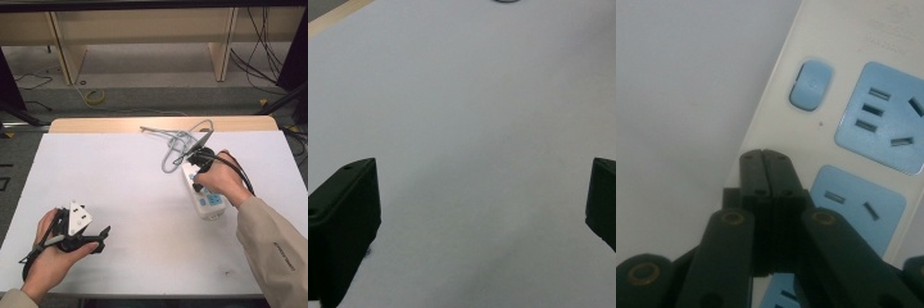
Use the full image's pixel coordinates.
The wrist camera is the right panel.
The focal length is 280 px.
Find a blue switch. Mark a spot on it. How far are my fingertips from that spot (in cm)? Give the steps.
Where the fingertips would meet: pixel (759, 170), depth ≈ 11.2 cm
Blue switch: pixel (811, 84), depth ≈ 10.6 cm
Ahead = object depth - fingertip depth = 10.6 - 11.2 = -0.6 cm
Right of the fingertips ≈ 1.9 cm
Down from the fingertips ≈ -3.3 cm
Distance = √(ahead² + right² + down²) = √((-0.6)² + 1.9² + (-3.3)²) = 3.9 cm
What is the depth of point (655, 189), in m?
0.144
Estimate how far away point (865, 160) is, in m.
0.105
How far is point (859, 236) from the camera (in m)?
0.063
